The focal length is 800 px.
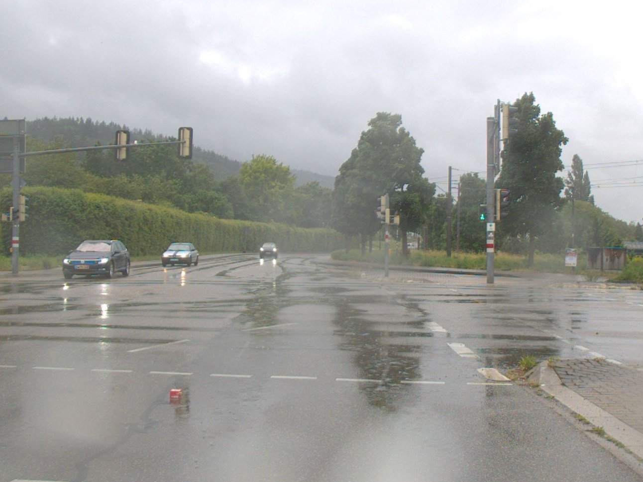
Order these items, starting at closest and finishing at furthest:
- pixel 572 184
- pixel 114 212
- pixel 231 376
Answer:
pixel 231 376, pixel 572 184, pixel 114 212

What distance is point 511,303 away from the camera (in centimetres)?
1969

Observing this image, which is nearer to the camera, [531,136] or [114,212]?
[531,136]

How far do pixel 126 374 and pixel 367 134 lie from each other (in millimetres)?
45661

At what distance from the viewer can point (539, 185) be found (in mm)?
43630

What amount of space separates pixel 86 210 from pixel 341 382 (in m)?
43.7

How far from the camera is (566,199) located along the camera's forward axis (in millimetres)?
45086

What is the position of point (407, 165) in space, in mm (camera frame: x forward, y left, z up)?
(51234, -5486, 4611)

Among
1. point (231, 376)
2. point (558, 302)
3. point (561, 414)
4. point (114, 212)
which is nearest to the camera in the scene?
point (561, 414)

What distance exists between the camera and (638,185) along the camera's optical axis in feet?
21.4

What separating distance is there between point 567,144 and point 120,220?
94.1 feet

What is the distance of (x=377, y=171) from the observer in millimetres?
53720

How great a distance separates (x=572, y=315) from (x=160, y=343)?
9199 mm

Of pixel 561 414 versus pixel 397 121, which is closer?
pixel 561 414

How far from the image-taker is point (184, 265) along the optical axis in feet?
160

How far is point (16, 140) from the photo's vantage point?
37.1 meters

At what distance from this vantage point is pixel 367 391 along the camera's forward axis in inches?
321

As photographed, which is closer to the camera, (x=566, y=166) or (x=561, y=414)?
(x=561, y=414)

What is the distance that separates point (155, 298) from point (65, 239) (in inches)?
1182

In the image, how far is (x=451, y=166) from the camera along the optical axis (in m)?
63.0

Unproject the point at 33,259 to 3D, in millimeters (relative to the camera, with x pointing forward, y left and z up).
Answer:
(42421, 15133, -916)

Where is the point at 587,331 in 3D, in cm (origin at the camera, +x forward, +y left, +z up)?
(1369, -454, -148)

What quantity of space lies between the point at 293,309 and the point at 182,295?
5.20 m
